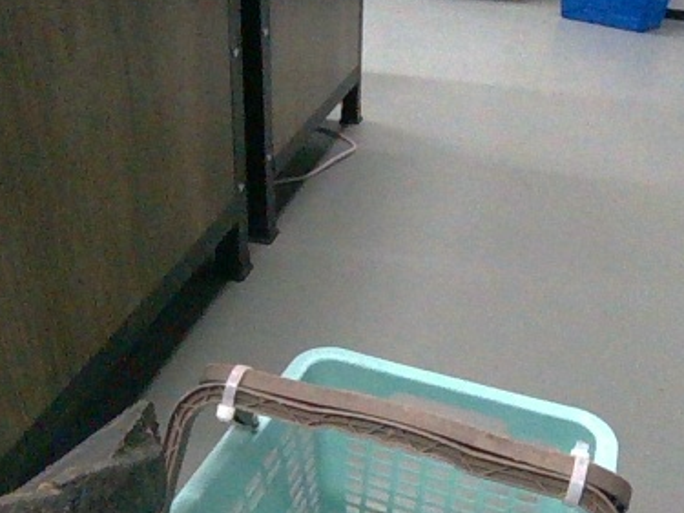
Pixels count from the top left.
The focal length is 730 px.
range to the spot at pixel <176, 351>: 0.962 m
measured depth of the spot at pixel <110, 35>: 0.680 m
deeper of the spot at pixel <336, 411> and the spot at pixel <248, 313>: the spot at pixel <248, 313>
the spot at pixel <203, 251> depth (from camera): 0.943 m
distance between the spot at pixel <176, 351> and the spot at pixel <336, 411>: 0.587 m
